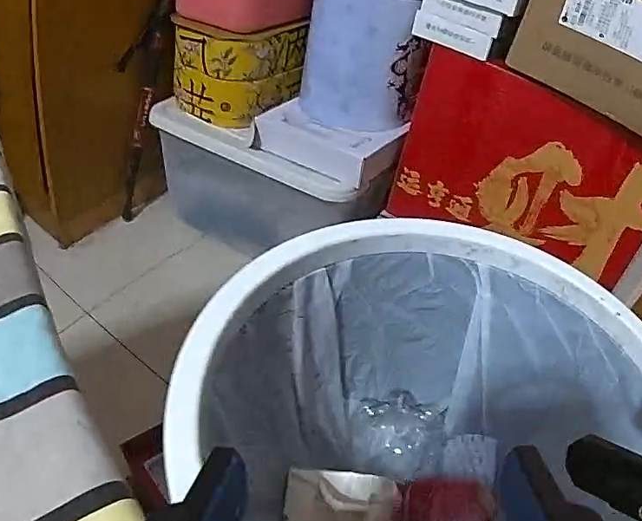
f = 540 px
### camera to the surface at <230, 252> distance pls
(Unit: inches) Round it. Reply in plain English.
From the lens, the surface at <230, 252> is about 39 inches away.

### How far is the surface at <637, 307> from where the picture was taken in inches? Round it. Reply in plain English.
The surface at <637, 307> lies at roughly 33 inches from the camera.

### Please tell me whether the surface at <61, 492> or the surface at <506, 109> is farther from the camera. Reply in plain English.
Of the surface at <61, 492> and the surface at <506, 109>, the one sitting further away is the surface at <506, 109>.

